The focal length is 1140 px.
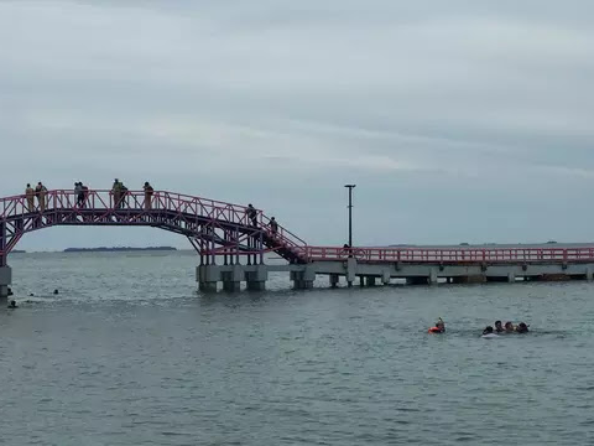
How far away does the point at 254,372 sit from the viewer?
40.2m

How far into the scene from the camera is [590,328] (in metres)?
53.4

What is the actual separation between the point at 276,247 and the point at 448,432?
50.4 m

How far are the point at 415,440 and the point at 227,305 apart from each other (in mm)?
41617

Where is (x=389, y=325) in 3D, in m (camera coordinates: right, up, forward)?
(4.54, -5.03, 56.19)

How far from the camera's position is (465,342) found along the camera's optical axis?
48.5 meters

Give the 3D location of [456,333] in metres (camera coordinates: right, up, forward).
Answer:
(7.20, -5.02, 51.70)

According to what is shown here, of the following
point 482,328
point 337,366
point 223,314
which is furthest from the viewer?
point 223,314

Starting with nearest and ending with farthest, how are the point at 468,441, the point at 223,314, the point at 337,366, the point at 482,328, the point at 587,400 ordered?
the point at 468,441
the point at 587,400
the point at 337,366
the point at 482,328
the point at 223,314

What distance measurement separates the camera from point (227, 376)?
3936 cm

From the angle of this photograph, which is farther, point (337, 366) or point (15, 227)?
point (15, 227)

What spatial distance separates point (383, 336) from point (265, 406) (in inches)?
729

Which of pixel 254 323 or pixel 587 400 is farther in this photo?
pixel 254 323

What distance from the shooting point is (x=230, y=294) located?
78.9 meters

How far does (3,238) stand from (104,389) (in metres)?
37.6

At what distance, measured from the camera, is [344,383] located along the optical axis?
122 feet

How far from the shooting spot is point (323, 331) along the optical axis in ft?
176

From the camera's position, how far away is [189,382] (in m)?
37.9

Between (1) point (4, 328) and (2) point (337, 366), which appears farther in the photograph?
(1) point (4, 328)

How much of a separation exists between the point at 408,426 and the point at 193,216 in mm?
47529

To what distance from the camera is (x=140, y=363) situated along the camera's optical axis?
139 feet

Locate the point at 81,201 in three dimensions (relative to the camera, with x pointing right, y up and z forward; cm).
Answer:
(-1378, 138, 7266)

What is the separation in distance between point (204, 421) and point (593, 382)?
13.4 meters
